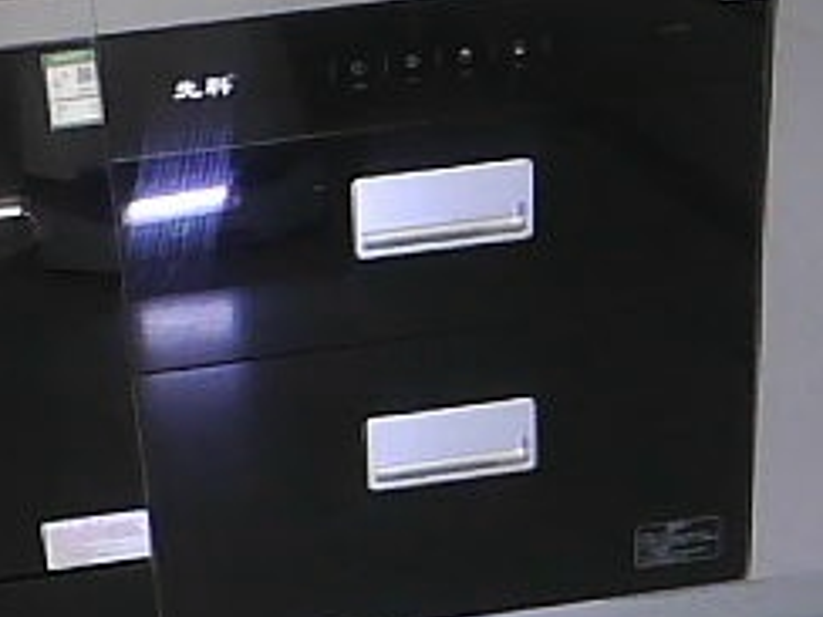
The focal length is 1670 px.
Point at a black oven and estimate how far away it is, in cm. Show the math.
Location: (443, 237)
Opposite edges: (133, 344), (756, 271)
Size in the image = √((756 − 133)² + (344 − 271)²) = 627 px
Actual size ≈ 57.6 cm
Distance = focal length × actual size ÷ size in the image = 1670 × 57.6 ÷ 627 = 153.4 cm
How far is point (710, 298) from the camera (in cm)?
155.0
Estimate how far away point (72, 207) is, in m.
1.444
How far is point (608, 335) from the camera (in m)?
1.553
